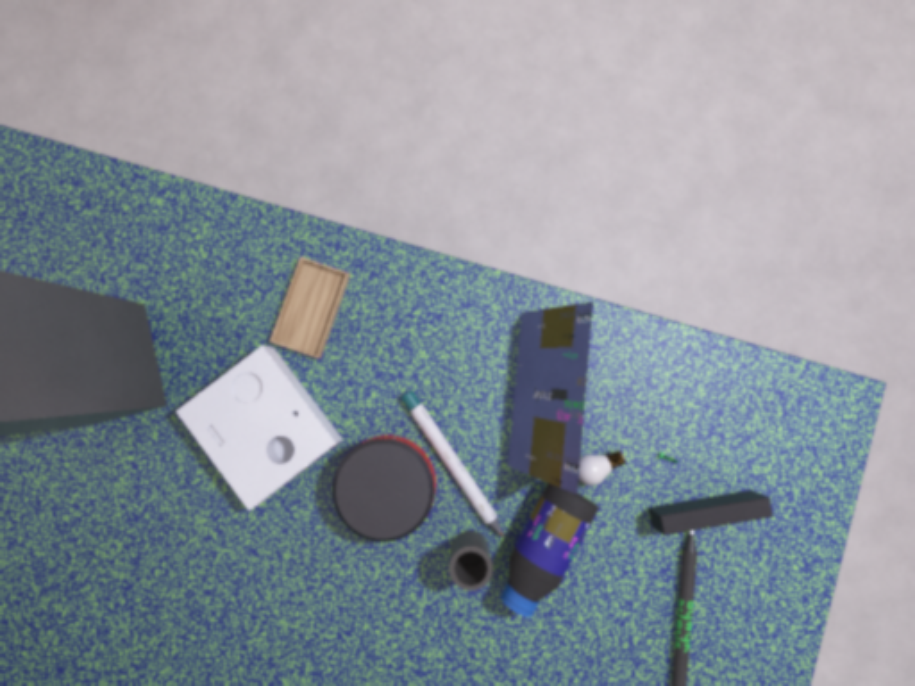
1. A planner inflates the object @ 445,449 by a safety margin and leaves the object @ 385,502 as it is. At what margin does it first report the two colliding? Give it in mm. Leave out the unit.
9
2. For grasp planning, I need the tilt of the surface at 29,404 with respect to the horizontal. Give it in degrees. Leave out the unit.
90
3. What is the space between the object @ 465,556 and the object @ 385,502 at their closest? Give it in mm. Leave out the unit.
33
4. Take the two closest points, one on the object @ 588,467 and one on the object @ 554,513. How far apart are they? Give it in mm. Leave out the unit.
10
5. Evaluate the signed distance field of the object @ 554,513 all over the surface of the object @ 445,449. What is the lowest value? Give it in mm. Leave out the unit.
13
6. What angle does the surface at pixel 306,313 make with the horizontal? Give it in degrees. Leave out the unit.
0
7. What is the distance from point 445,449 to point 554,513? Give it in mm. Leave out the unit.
105
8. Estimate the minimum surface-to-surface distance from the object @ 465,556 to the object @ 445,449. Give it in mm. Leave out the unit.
10
